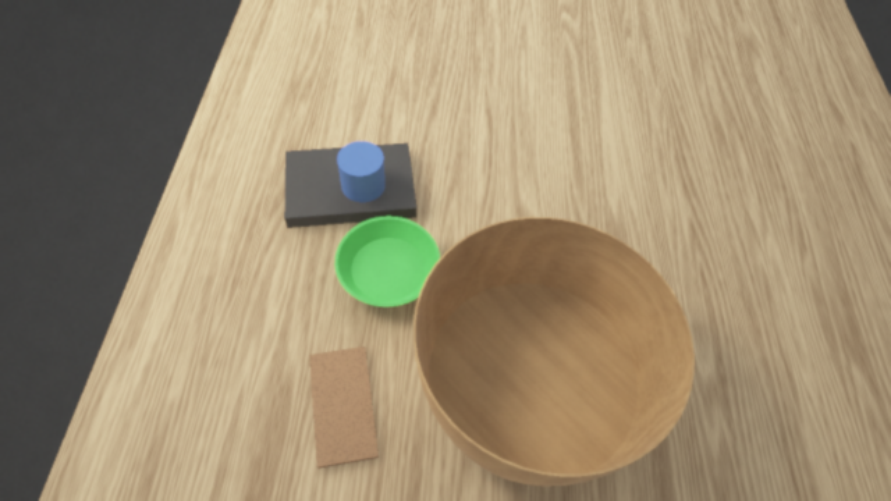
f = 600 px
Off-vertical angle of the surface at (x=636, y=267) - 3 deg
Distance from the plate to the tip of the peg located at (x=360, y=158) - 1.1 inches
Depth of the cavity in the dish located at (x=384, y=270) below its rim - 0.5 inches
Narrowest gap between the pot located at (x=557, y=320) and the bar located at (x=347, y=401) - 1.3 inches
